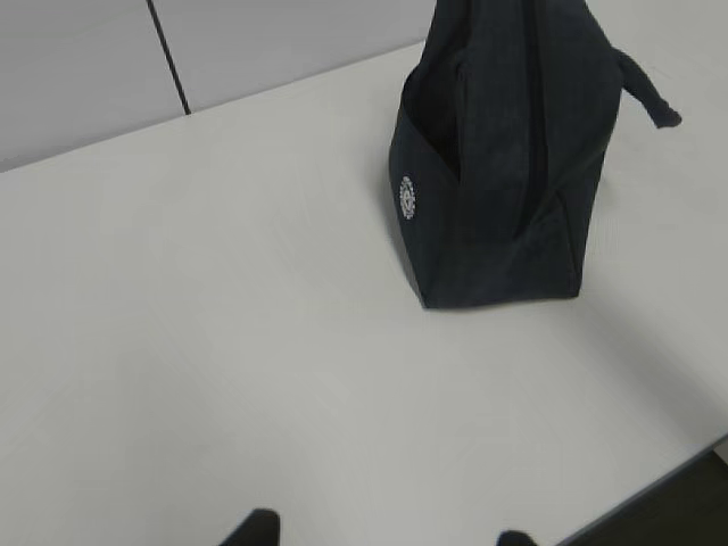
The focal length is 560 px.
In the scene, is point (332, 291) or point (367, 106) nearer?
point (332, 291)

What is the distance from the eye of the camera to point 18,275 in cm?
48.5

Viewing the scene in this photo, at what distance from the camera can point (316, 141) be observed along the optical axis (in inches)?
22.92

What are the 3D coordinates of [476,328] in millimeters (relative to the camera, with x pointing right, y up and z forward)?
(83, -55, 415)

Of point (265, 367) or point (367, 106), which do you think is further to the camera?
point (367, 106)

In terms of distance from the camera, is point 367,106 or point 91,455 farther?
point 367,106

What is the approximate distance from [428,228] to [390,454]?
0.158 m

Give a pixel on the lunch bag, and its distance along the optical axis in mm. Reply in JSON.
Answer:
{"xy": [506, 171], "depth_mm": 356}

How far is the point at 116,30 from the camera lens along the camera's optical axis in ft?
1.779

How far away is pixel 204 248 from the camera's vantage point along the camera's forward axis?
491mm

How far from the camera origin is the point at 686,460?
341 mm

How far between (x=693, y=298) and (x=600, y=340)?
0.083 meters

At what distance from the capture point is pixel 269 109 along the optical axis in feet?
2.061

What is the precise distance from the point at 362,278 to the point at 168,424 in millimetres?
178

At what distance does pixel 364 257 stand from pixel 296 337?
0.093 metres

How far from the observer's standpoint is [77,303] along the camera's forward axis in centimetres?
45.9

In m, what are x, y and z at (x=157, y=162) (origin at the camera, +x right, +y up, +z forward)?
(-0.212, 0.095, 0.578)

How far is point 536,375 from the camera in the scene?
15.18 inches
